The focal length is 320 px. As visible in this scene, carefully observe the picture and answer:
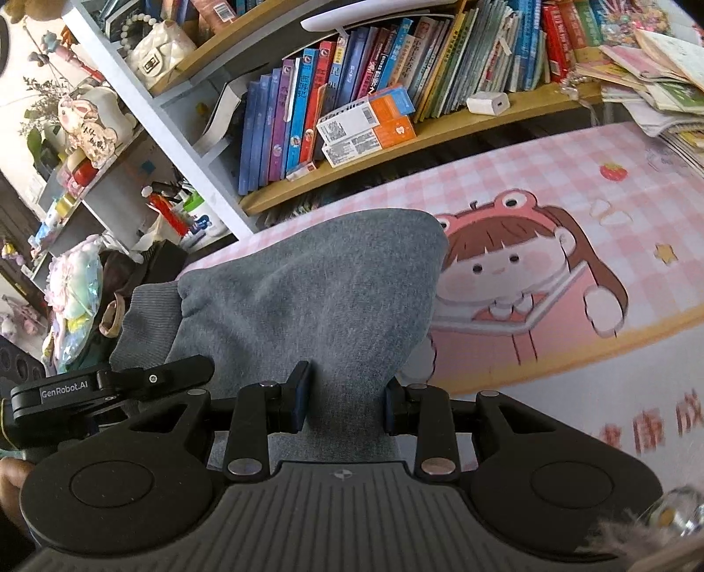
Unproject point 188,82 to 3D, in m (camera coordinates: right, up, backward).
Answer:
(-0.290, 0.402, -0.484)

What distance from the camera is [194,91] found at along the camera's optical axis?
0.549m

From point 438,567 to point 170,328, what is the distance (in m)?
0.231

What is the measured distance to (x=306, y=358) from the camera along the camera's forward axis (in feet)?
0.461

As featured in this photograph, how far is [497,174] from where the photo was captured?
1.186 feet

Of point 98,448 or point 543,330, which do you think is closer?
point 98,448

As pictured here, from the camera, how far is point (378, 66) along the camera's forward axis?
1.344 feet

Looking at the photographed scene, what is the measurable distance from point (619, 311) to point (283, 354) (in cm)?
24.3

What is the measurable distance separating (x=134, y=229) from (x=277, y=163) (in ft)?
1.670

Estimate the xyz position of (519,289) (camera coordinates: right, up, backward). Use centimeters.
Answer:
(15.1, 0.3, -24.8)

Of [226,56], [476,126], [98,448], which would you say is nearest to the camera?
[98,448]

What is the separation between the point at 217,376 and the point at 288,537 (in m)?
0.145

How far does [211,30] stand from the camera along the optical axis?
1.158ft

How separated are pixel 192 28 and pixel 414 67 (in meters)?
0.368

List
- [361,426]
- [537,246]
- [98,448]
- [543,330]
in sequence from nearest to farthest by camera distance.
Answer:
1. [98,448]
2. [361,426]
3. [543,330]
4. [537,246]

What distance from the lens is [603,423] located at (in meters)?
0.148

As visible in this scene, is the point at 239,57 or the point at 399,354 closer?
the point at 399,354

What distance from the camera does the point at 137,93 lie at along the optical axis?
0.381m

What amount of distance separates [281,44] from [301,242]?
59.8 centimetres

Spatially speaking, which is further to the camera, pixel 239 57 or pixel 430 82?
pixel 239 57

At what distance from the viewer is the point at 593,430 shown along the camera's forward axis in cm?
15.0

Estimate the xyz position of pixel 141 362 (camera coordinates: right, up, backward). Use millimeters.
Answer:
(-145, -51, -205)

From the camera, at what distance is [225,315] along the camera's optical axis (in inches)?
7.35
